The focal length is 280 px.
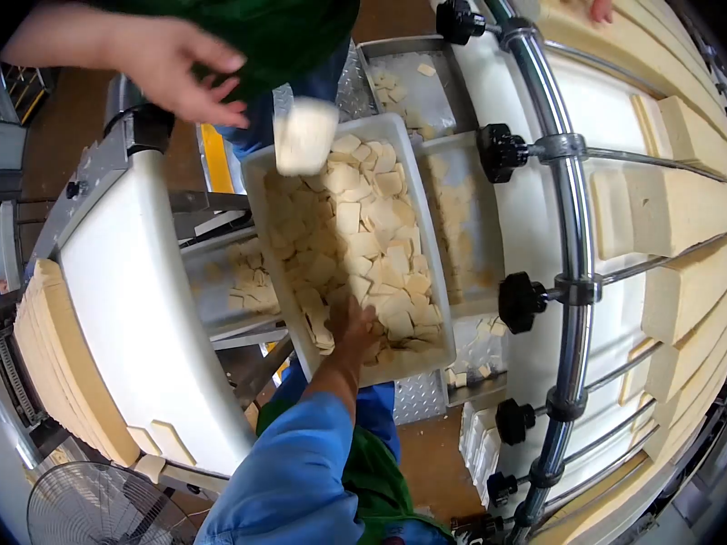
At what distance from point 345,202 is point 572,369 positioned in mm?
580

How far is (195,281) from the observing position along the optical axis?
1045mm

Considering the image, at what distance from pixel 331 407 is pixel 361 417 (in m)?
0.596

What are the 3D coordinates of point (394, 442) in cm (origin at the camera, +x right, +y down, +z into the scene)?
(9.4, 50.0, 71.0)

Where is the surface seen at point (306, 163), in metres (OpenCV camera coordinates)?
(-0.062, -0.122, 0.289)

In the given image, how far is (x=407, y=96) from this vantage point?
990 millimetres

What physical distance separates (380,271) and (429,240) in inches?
6.00

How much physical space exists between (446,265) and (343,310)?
0.571 meters

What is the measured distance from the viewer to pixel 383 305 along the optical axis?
0.702m

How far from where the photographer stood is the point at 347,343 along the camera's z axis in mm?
518

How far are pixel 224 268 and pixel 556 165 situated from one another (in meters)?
1.224

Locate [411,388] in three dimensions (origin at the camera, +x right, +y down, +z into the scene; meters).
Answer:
(0.216, 0.518, 1.166)

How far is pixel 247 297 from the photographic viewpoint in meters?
1.150

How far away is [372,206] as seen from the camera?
656mm

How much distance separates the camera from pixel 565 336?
0.156m

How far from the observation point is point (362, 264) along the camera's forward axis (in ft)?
2.275

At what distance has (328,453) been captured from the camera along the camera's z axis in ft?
0.714
